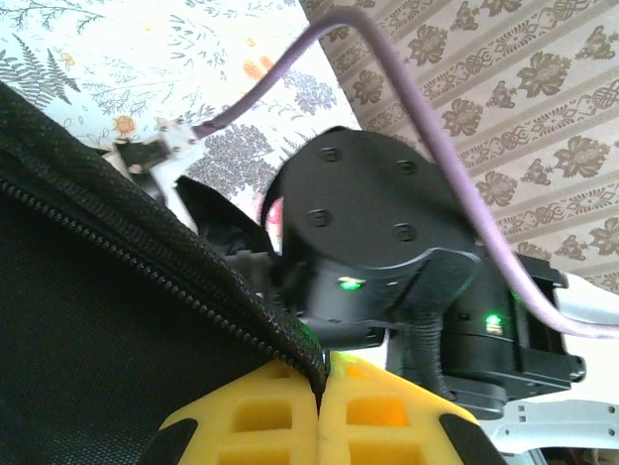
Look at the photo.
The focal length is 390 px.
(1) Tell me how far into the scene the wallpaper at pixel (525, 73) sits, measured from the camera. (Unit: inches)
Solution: About 23.6 inches.
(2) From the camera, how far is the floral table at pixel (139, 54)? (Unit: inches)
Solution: About 17.8 inches.
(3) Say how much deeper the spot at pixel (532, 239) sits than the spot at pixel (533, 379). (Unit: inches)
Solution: About 20.1 inches.
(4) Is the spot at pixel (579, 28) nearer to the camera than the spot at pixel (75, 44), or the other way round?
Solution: The spot at pixel (75, 44).
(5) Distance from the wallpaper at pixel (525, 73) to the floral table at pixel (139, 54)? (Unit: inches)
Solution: About 22.2 inches.
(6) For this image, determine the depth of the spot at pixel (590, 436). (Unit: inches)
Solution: About 13.3 inches.
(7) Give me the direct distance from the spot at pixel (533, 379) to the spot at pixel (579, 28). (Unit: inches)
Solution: About 23.4 inches.
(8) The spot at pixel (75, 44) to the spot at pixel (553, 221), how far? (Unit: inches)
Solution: About 28.6 inches.
